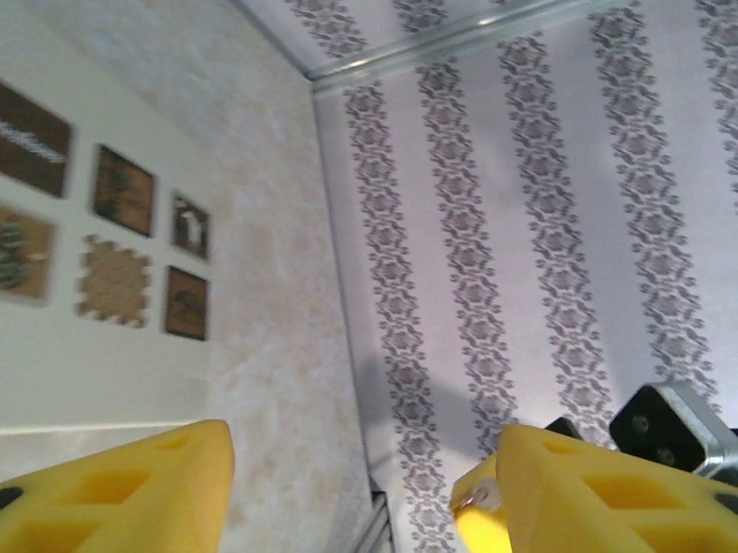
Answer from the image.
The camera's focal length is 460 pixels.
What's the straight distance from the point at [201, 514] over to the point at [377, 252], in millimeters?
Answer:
About 717 millimeters, straight-line.
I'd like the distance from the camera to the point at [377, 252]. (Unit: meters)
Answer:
Maybe 0.79 meters.
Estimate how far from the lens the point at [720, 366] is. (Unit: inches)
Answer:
About 25 inches from the camera.
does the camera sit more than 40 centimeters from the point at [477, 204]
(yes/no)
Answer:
yes
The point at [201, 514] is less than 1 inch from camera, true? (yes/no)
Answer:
no
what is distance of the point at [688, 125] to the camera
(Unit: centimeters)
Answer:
The point at [688, 125] sits about 64 centimeters away.
